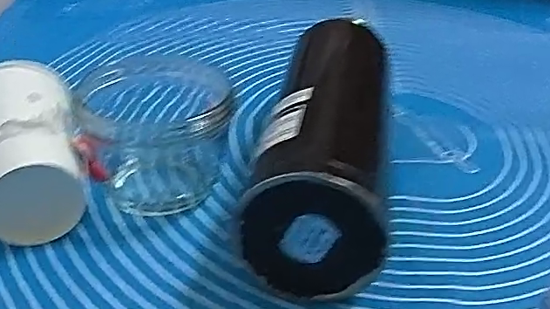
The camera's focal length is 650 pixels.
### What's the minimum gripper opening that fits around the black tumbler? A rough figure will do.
Just about 6 centimetres.

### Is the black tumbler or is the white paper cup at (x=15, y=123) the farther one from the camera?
Looks like the white paper cup.

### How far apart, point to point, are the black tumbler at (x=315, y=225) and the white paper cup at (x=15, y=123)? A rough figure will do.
That's roughly 16 centimetres.

